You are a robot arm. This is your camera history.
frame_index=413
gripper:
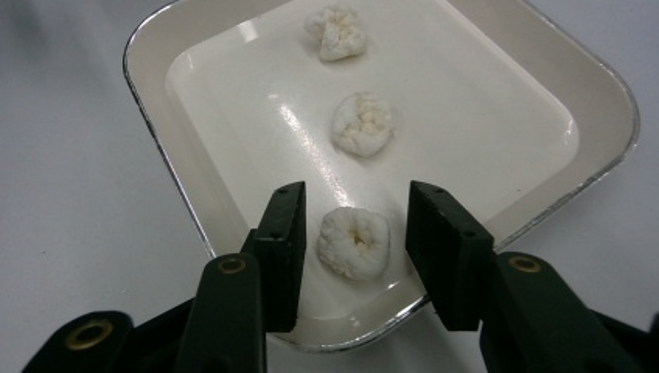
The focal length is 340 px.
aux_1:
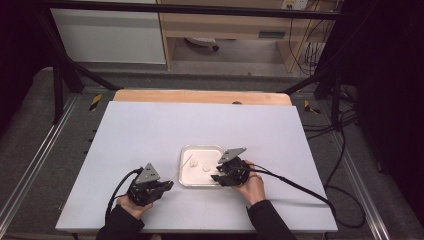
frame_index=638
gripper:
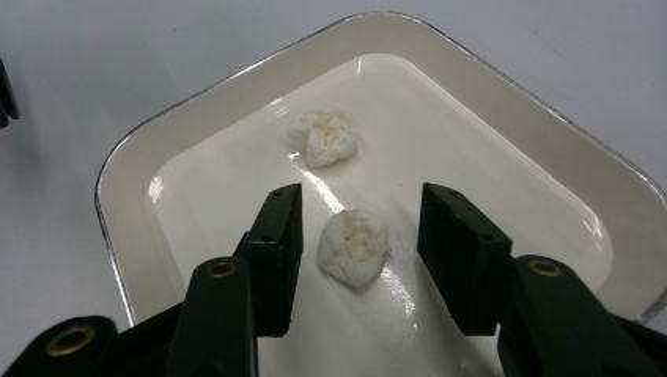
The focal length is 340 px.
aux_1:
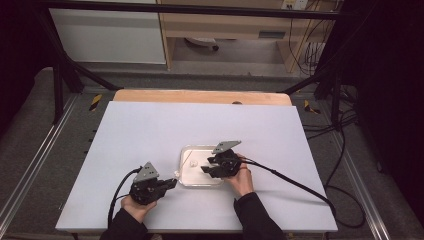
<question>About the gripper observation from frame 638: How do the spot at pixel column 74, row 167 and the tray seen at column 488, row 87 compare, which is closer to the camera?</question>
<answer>tray seen at column 488, row 87</answer>
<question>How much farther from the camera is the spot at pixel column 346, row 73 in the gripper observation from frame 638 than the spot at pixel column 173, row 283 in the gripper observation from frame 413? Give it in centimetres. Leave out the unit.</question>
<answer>4.9</answer>
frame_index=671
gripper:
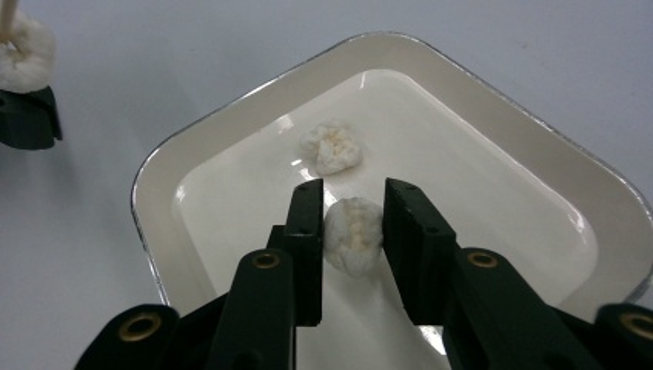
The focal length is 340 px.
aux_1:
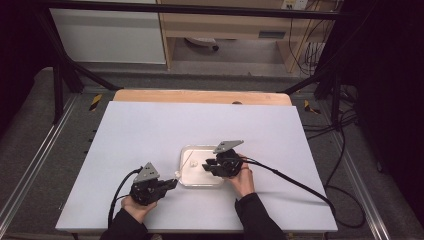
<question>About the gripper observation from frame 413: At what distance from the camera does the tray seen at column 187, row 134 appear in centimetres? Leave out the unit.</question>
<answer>13.4</answer>
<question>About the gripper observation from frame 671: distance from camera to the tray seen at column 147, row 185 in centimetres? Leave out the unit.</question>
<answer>14.2</answer>
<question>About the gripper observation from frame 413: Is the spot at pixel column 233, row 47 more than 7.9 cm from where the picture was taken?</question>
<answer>Yes</answer>
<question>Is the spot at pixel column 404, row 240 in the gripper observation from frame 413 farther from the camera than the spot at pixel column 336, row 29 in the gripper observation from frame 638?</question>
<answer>No</answer>
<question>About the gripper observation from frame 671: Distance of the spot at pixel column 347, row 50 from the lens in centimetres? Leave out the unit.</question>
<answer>16.9</answer>
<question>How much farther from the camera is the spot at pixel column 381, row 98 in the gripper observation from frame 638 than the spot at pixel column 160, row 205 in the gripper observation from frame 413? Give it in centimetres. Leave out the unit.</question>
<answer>2.6</answer>
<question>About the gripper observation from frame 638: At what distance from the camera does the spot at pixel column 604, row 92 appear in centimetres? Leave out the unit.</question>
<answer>14.2</answer>
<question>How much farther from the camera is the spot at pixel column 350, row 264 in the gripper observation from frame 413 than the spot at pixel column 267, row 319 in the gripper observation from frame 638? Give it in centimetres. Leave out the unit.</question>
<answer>3.2</answer>
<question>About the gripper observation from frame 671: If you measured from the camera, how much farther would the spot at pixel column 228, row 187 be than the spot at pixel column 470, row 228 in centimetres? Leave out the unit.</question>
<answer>2.6</answer>
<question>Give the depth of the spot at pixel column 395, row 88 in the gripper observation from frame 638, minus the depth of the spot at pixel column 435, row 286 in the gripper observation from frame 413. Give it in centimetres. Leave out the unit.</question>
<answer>7.5</answer>
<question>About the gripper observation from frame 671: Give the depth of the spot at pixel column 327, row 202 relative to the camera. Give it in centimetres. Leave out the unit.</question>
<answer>14.0</answer>
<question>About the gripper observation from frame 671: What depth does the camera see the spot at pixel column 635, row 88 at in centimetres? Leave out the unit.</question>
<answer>15.2</answer>
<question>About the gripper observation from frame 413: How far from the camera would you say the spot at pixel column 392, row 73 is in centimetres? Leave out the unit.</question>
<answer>14.3</answer>
